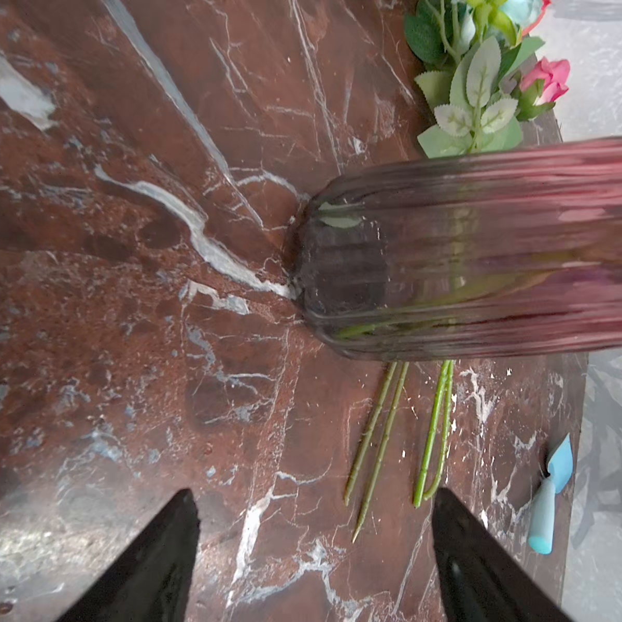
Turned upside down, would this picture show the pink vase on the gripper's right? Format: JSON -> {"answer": "no"}
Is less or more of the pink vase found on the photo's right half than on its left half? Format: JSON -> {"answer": "more"}
